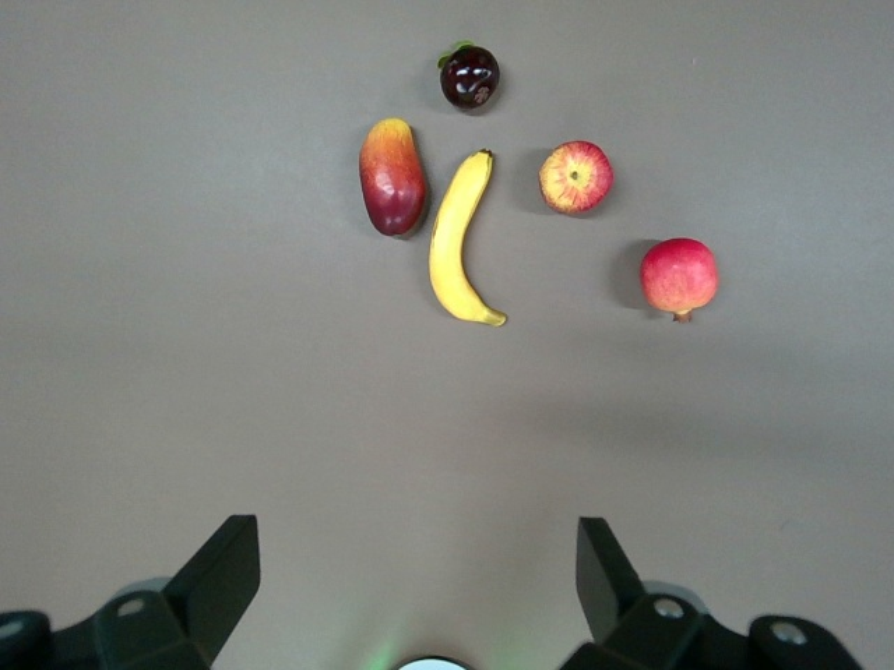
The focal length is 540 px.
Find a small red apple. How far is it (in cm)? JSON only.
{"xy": [576, 173], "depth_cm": 53.3}
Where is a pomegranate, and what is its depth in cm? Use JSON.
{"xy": [678, 271], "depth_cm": 53.5}
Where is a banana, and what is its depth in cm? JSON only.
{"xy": [454, 292], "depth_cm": 59.4}
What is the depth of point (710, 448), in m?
0.632
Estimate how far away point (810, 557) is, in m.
0.644
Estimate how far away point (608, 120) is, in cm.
58.1
